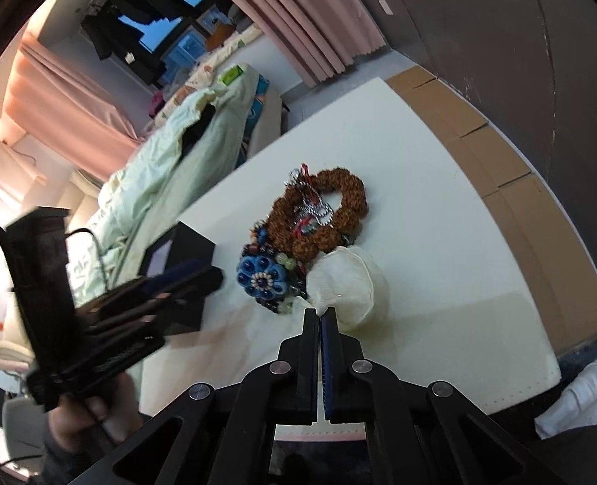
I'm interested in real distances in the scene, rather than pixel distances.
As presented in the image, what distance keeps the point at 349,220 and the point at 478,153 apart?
0.704m

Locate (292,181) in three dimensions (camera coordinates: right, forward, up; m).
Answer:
(-0.006, 0.237, 0.057)

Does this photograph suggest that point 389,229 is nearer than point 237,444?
No

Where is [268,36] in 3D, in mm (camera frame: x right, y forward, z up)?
(-211, 1204, 1264)

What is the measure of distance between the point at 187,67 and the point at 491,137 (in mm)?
2591

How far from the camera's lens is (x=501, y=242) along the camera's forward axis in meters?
0.110

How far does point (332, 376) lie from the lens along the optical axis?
0.074 meters

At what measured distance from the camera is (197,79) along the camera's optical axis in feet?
4.850

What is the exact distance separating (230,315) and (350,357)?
17.4cm

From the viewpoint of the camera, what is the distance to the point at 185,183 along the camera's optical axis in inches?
24.06

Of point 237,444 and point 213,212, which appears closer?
point 237,444

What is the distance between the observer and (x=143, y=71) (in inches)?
62.25

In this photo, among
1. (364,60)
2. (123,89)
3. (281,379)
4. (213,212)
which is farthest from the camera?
(123,89)

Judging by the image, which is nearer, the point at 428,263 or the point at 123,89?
the point at 428,263

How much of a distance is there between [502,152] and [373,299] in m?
0.753

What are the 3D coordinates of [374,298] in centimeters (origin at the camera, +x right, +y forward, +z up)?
(3.9, 12.7, -2.9)

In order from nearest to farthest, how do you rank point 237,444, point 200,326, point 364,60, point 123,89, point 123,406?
point 237,444 < point 123,406 < point 200,326 < point 364,60 < point 123,89

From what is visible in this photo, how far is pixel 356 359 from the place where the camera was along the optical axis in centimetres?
8.2

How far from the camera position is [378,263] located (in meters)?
0.160

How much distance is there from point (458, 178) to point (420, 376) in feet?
0.418

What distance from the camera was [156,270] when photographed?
32.6 centimetres

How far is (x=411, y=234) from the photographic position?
154 mm

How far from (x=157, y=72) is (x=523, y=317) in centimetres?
263.2
